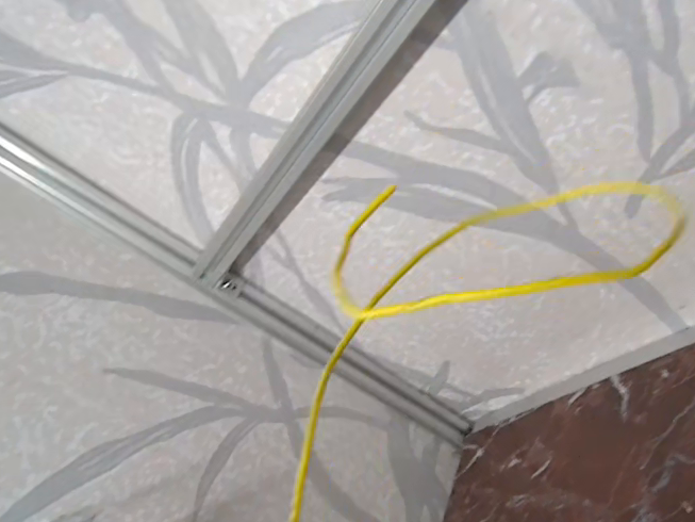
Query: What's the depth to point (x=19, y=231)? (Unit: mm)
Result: Estimated at 868 millimetres.
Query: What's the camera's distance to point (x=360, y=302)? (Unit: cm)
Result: The depth is 87 centimetres.
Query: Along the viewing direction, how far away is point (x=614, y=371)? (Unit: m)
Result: Its depth is about 0.74 metres.
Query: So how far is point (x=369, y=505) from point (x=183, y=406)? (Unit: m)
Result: The distance is about 0.26 metres.
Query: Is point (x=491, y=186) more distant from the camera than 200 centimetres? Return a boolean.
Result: False
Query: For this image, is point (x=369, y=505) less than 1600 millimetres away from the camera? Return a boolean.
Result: True
